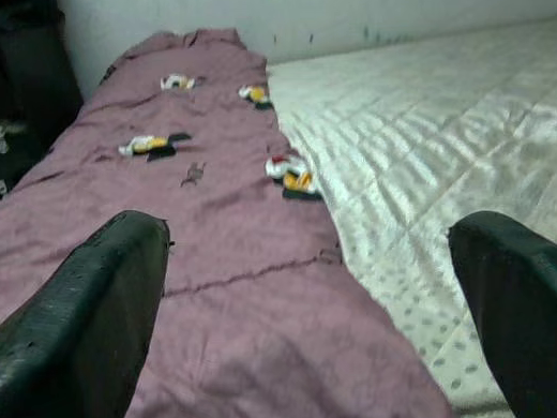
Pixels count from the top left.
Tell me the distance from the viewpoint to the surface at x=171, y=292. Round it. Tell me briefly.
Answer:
Looks like 0.38m.
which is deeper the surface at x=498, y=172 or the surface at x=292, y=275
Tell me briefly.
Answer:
The surface at x=498, y=172 sits farther back.
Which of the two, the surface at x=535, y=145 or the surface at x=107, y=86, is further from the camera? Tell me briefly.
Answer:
The farther one is the surface at x=107, y=86.
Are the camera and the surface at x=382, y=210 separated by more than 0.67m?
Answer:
No.
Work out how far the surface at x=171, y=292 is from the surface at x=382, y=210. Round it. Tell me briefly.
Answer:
Close to 0.26m.
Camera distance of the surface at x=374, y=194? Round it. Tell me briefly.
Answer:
Roughly 0.55m from the viewpoint.
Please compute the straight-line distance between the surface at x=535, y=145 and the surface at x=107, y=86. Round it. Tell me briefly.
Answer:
~1.05m
